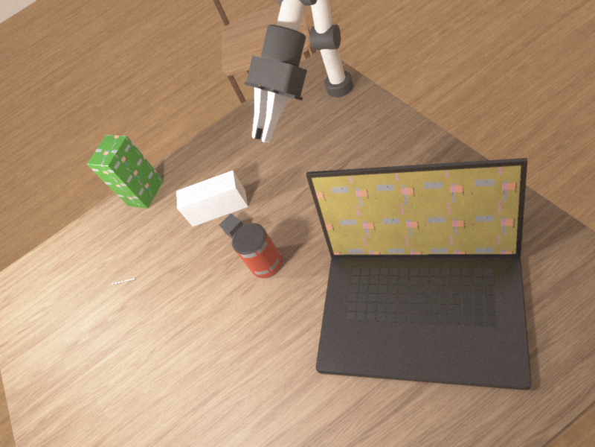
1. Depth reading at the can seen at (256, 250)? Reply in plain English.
96.1 cm.
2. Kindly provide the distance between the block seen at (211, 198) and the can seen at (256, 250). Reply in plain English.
About 23.1 cm, straight-line.
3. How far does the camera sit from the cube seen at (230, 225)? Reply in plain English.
110.7 cm from the camera.
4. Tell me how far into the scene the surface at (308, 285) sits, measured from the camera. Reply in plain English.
Roughly 100.6 cm.
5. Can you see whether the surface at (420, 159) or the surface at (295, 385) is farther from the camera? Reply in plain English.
The surface at (420, 159) sits farther back.
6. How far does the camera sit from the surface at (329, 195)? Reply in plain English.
Roughly 89.2 cm from the viewpoint.
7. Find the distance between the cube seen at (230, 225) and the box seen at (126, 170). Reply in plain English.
Just about 30.8 cm.
